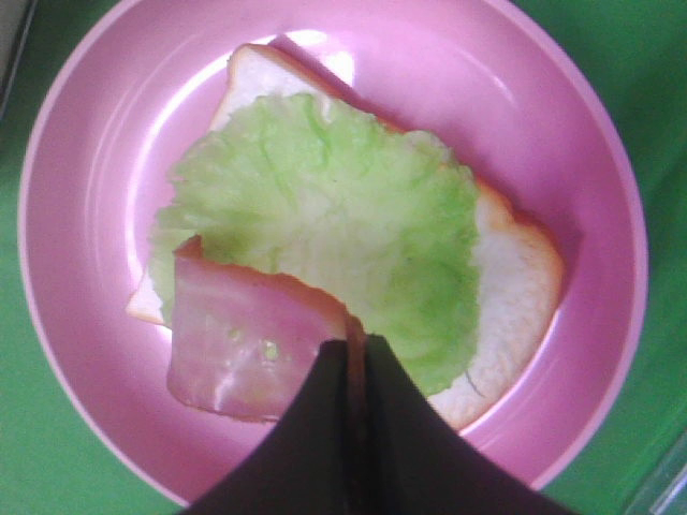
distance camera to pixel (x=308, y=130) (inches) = 6.5
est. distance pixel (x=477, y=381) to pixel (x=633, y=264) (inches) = 2.4
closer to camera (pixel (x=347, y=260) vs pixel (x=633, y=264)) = pixel (x=633, y=264)
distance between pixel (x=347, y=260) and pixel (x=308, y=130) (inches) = 1.7
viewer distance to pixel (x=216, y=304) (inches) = 5.4
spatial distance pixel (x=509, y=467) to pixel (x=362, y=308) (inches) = 2.9
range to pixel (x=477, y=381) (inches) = 7.0
